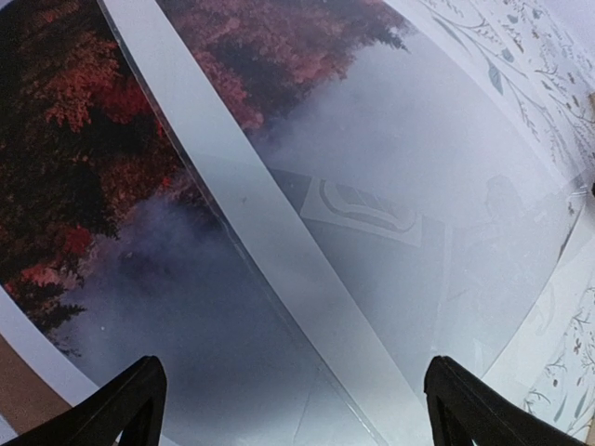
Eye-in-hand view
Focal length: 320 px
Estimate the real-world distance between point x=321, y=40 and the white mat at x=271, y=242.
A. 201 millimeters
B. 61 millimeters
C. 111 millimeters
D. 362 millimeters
C. 111 millimeters
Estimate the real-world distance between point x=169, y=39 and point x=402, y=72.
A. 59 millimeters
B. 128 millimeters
B. 128 millimeters
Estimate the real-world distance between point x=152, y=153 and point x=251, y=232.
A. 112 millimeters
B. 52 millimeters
B. 52 millimeters
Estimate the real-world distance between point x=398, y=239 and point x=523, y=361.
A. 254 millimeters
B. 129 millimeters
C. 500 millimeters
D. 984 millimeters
B. 129 millimeters
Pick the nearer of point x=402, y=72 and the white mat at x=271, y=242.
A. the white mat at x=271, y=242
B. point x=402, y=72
A. the white mat at x=271, y=242
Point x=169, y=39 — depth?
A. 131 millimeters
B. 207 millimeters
A. 131 millimeters
